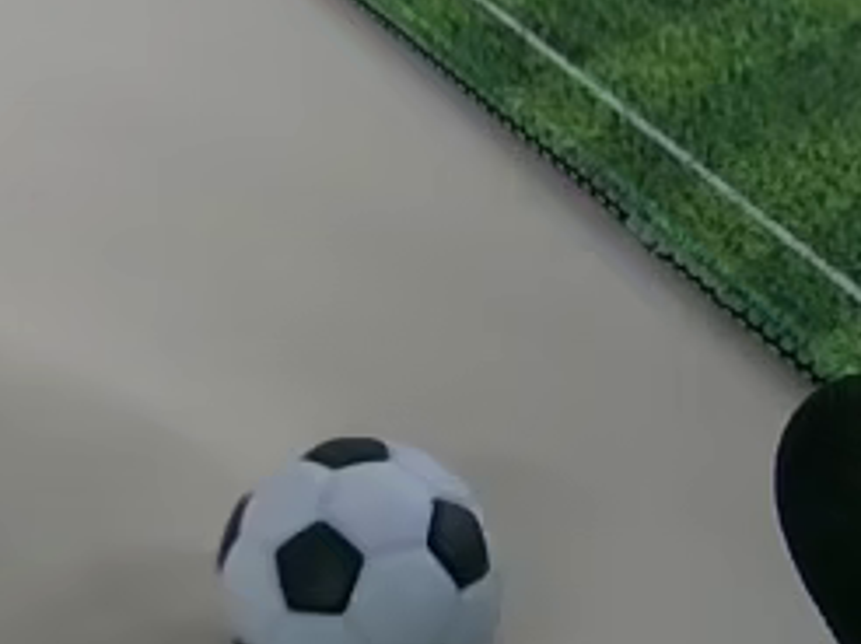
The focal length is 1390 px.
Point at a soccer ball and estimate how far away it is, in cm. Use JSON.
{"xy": [351, 579], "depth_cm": 10.9}
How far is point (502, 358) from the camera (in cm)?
14.8
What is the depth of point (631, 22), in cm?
19.5
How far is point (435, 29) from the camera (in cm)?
19.0
